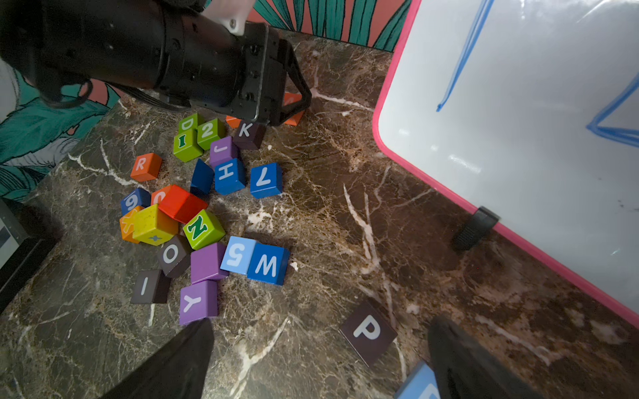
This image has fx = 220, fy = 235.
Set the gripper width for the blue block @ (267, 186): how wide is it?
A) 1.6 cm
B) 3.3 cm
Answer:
B
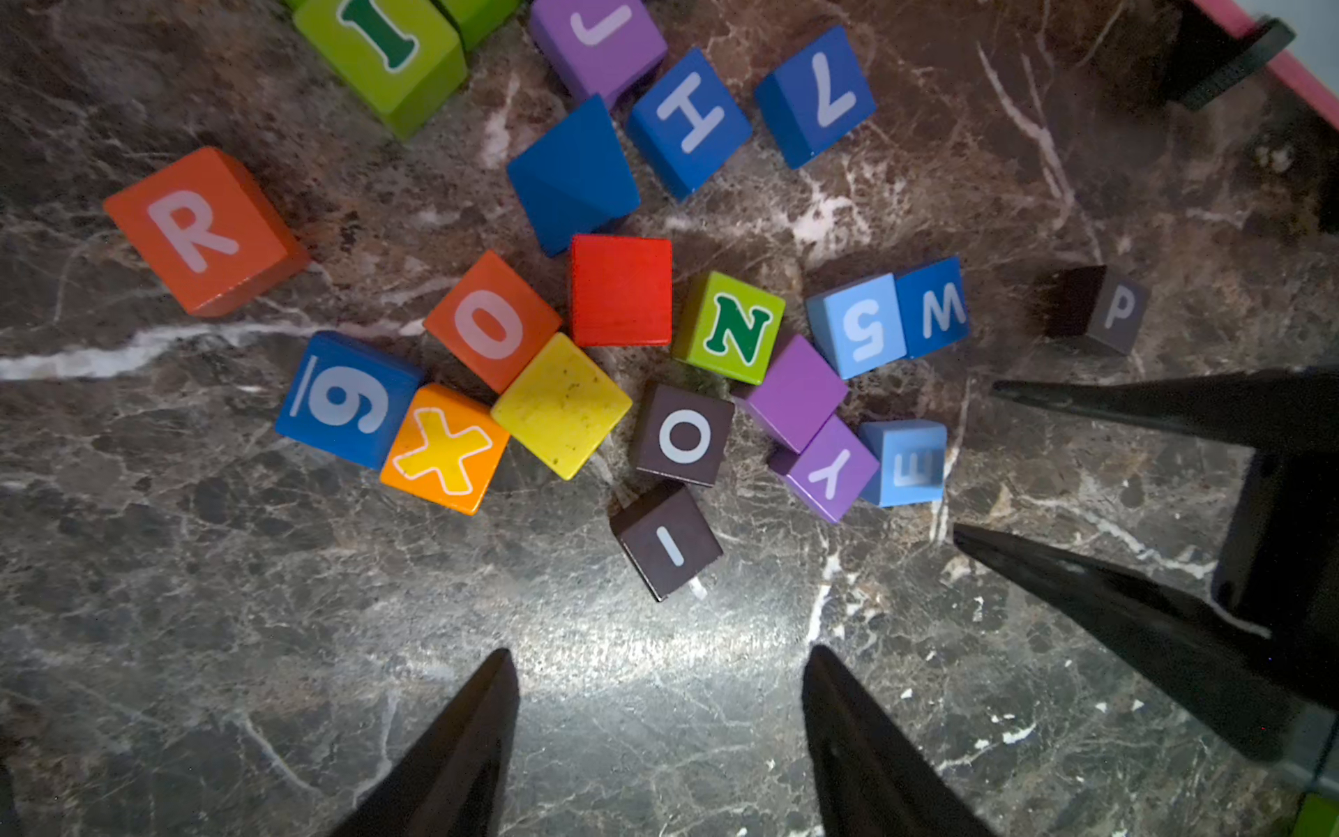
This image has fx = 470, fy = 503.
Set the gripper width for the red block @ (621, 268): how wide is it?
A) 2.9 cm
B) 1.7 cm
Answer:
A
